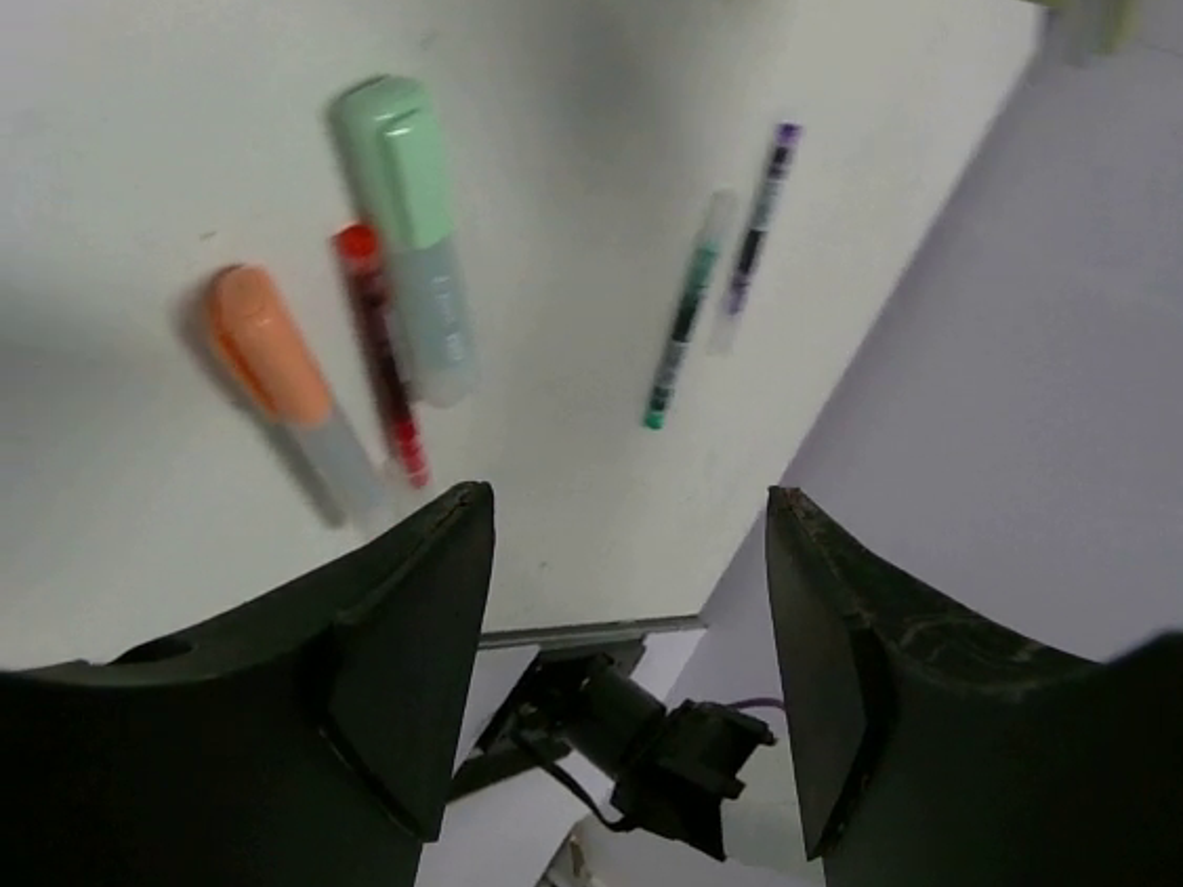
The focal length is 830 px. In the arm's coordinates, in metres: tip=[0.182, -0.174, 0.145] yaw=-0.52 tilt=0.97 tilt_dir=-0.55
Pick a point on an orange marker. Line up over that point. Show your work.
Orange marker: pixel (274, 360)
Spot straight below the gripper: (185, 231)
Error right in the image ≈ -0.003 m
Error up in the image ≈ -0.032 m
Image right, in the arm's axes = (cos(yaw), sin(yaw)) = (cos(-0.52), sin(-0.52)) = (0.868, -0.497)
Image up, in the arm's axes = (-sin(yaw), cos(yaw)) = (0.497, 0.868)
Move = error right × image right + error up × image up = -0.003 × (0.868, -0.497) + (-0.032) × (0.497, 0.868) = (-0.019, -0.026) m
Goal = tip + move = (0.182, -0.174) + (-0.019, -0.026) = (0.163, -0.200) m
Length of the move = √((-0.019)² + (-0.026)²) = 0.032 m
Lined up already (within 0.02 m)? 0.032 ≥ 0.02, so no
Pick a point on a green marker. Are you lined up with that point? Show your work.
Green marker: pixel (410, 234)
Spot straight below the gripper: (185, 231)
Error right in the image ≈ 0.050 m
Error up in the image ≈ -0.028 m
Image right, in the arm's axes = (cos(yaw), sin(yaw)) = (cos(-0.52), sin(-0.52)) = (0.868, -0.497)
Image up, in the arm's axes = (-sin(yaw), cos(yaw)) = (0.497, 0.868)
Move = error right × image right + error up × image up = 0.050 × (0.868, -0.497) + (-0.028) × (0.497, 0.868) = (0.029, -0.049) m
Goal = tip + move = (0.182, -0.174) + (0.029, -0.049) = (0.211, -0.223) m
Length of the move = √(0.029² + (-0.049)²) = 0.057 m
Lined up (within 0.02 m)? 0.057 ≥ 0.02, so no
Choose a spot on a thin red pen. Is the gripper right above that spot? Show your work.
Thin red pen: pixel (381, 347)
Spot straight below the gripper: (185, 231)
Error right in the image ≈ 0.033 m
Error up in the image ≈ -0.068 m
Image right, in the arm's axes = (cos(yaw), sin(yaw)) = (cos(-0.52), sin(-0.52)) = (0.868, -0.497)
Image up, in the arm's axes = (-sin(yaw), cos(yaw)) = (0.497, 0.868)
Move = error right × image right + error up × image up = 0.033 × (0.868, -0.497) + (-0.068) × (0.497, 0.868) = (-0.005, -0.075) m
Goal = tip + move = (0.182, -0.174) + (-0.005, -0.075) = (0.177, -0.249) m
Length of the move = √((-0.005)² + (-0.075)²) = 0.075 m
Lined up (within 0.02 m)? 0.075 ≥ 0.02, so no
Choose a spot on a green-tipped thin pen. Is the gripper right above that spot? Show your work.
Green-tipped thin pen: pixel (686, 307)
Spot straight below the gripper: (185, 231)
Error right in the image ≈ 0.201 m
Error up in the image ≈ -0.184 m
Image right, in the arm's axes = (cos(yaw), sin(yaw)) = (cos(-0.52), sin(-0.52)) = (0.868, -0.497)
Image up, in the arm's axes = (-sin(yaw), cos(yaw)) = (0.497, 0.868)
Move = error right × image right + error up × image up = 0.201 × (0.868, -0.497) + (-0.184) × (0.497, 0.868) = (0.083, -0.260) m
Goal = tip + move = (0.182, -0.174) + (0.083, -0.260) = (0.265, -0.434) m
Length of the move = √(0.083² + (-0.260)²) = 0.273 m
Lined up (within 0.02 m)? 0.273 ≥ 0.02, so no
